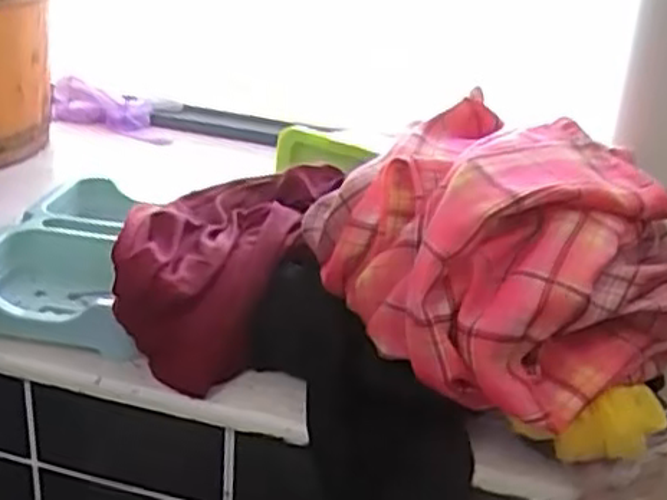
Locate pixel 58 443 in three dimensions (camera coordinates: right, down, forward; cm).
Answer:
(-19.0, 13.3, 57.6)

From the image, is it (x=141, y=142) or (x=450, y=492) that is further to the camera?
(x=141, y=142)

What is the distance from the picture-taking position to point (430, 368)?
441mm

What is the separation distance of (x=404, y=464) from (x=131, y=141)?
2.029 feet

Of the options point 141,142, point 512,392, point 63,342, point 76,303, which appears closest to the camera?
point 512,392

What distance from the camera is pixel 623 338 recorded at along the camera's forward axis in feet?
1.557

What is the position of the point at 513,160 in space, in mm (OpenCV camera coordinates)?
(105, -52, 477)

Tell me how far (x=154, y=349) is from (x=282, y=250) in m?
0.106

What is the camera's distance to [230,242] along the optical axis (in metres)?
0.566

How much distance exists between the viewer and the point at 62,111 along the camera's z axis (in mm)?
1003

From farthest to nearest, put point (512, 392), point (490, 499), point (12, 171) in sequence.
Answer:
point (12, 171) > point (490, 499) > point (512, 392)

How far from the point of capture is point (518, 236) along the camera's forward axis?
453 millimetres

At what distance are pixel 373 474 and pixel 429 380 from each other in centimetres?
9.4

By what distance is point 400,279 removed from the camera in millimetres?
460

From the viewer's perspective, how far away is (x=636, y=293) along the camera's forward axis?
46.0 centimetres

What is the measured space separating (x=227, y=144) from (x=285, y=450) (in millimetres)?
526

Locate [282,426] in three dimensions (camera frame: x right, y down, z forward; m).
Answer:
(-0.032, 0.109, 0.516)

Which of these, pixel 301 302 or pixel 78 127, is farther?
pixel 78 127

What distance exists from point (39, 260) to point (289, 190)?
7.98 inches

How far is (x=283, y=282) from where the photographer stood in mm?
523

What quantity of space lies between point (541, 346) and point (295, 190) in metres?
0.224

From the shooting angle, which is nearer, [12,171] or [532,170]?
[532,170]

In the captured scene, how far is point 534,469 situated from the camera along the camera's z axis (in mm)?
487
